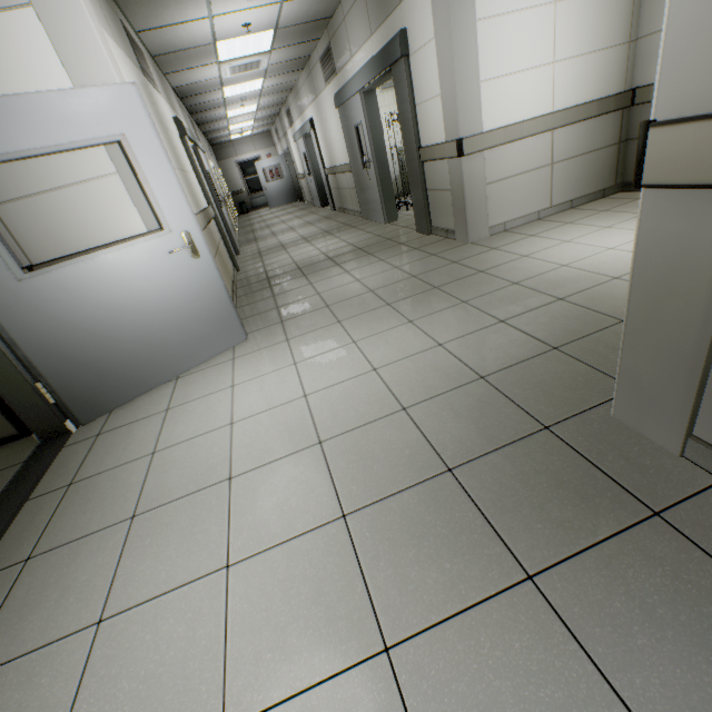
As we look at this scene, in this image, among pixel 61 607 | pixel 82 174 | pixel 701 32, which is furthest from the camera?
pixel 82 174

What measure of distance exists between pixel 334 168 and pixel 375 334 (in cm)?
758

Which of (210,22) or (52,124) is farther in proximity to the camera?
(210,22)

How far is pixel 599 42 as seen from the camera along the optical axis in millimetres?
3914

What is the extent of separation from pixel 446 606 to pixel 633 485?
0.82 meters

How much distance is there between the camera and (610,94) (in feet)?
13.7

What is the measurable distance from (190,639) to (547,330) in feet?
7.93

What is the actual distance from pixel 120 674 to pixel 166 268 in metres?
2.50

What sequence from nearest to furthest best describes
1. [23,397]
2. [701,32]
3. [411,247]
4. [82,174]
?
[701,32] < [23,397] < [82,174] < [411,247]

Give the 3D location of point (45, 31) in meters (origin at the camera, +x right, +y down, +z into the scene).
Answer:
(-2.08, -2.17, 2.38)

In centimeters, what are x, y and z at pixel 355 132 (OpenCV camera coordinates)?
(-1, -412, 658)

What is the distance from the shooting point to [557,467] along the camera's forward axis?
4.76 feet

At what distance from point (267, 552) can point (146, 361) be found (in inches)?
82.5

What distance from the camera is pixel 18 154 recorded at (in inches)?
84.6

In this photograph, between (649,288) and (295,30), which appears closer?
(649,288)

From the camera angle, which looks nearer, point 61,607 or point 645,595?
point 645,595

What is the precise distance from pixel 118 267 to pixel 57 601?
81.7 inches

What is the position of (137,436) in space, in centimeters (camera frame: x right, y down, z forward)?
(-150, 55, 244)

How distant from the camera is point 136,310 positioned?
275 centimetres

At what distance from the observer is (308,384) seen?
2.48 m

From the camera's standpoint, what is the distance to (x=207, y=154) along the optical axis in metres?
11.5

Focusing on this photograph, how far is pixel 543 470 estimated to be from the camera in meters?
1.46

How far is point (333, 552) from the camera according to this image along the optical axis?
1.37 metres
